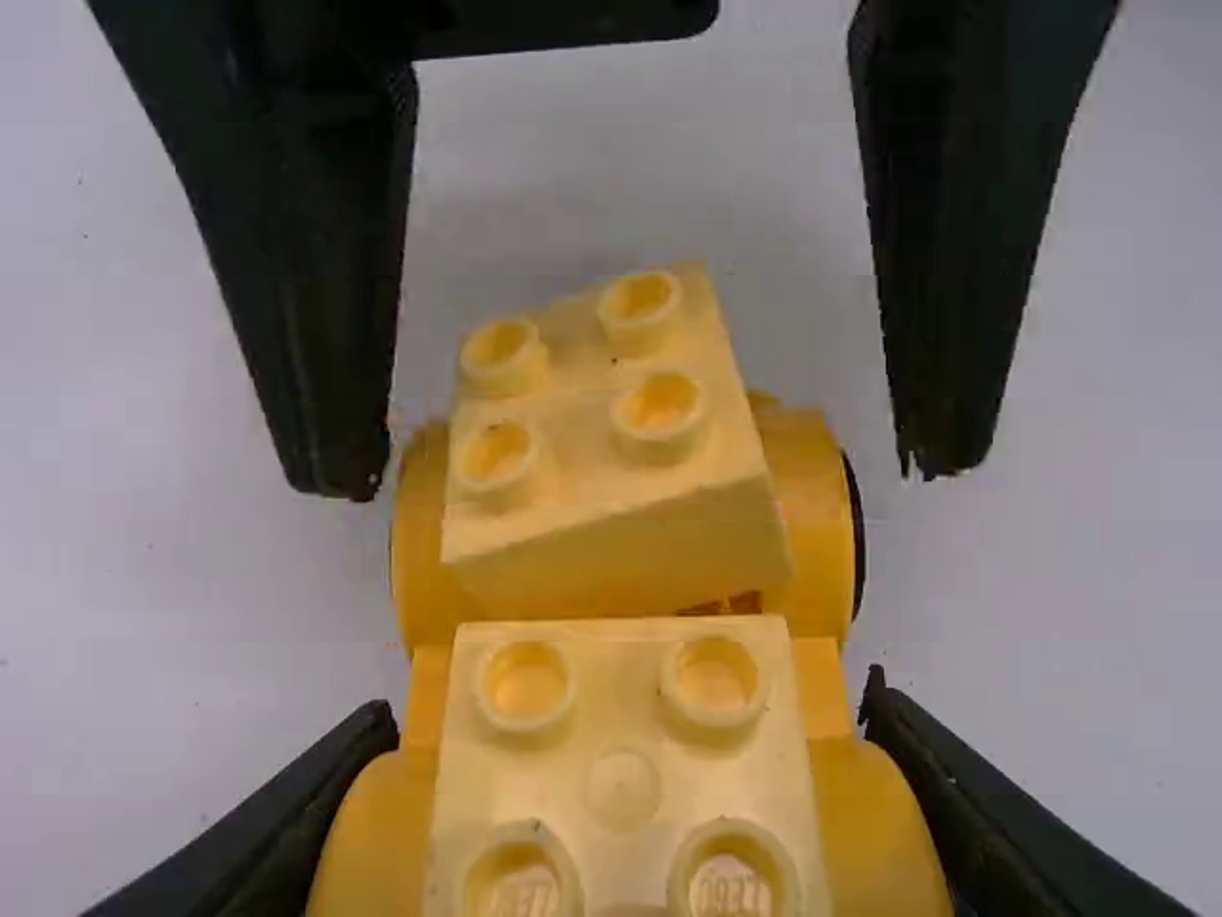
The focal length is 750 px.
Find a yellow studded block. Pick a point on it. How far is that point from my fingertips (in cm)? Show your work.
Where the fingertips would meet: pixel (631, 736), depth ≈ 9.5 cm
Yellow studded block: pixel (608, 482), depth ≈ 7.1 cm
Ahead = object depth - fingertip depth = 7.1 - 9.5 = -2.4 cm
Right of the fingertips ≈ -0.2 cm
Down from the fingertips ≈ -3.3 cm
Distance = sqrt(ahead^2 + right^2 + down^2) = sqrt((-2.4)^2 + (-0.2)^2 + (-3.3)^2) = 4.1 cm
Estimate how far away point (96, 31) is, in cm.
24.2
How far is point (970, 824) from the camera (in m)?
0.062
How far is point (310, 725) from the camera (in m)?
0.104
